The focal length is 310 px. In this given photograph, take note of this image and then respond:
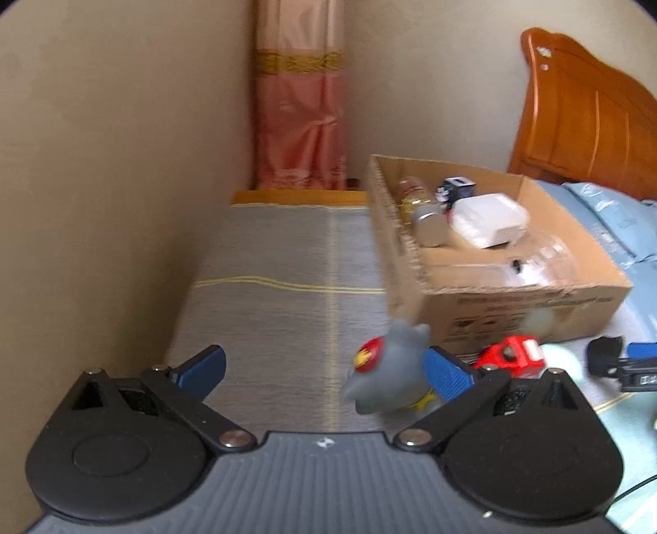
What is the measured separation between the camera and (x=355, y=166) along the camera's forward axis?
3.596ft

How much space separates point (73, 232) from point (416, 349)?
24.4 centimetres

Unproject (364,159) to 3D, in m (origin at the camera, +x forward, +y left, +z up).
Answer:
(1.076, -0.149, 0.427)

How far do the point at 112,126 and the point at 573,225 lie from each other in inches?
19.66

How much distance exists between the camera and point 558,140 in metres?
0.78

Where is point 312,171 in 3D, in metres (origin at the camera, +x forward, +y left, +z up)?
(0.771, 0.032, 0.271)

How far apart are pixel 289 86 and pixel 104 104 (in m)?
0.55

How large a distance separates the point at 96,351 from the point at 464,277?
1.112 ft

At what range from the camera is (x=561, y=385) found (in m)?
0.07

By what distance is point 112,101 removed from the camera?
0.612ft

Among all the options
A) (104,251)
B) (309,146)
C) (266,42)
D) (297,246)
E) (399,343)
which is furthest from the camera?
(309,146)

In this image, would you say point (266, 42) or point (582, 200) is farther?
point (582, 200)

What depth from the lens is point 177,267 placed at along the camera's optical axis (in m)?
0.37

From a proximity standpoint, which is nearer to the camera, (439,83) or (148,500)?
(148,500)

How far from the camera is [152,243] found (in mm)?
304

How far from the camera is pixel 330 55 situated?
1.897 feet

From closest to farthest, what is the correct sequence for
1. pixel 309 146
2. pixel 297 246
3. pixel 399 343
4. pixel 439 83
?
pixel 399 343 < pixel 297 246 < pixel 309 146 < pixel 439 83

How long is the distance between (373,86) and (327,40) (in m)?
0.40

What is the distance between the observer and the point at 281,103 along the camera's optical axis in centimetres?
65.8

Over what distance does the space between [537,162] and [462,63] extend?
0.44 m

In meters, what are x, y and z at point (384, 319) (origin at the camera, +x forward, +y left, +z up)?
(0.253, -0.050, -0.038)

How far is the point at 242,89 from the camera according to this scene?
1.923ft

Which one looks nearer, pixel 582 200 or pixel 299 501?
pixel 299 501
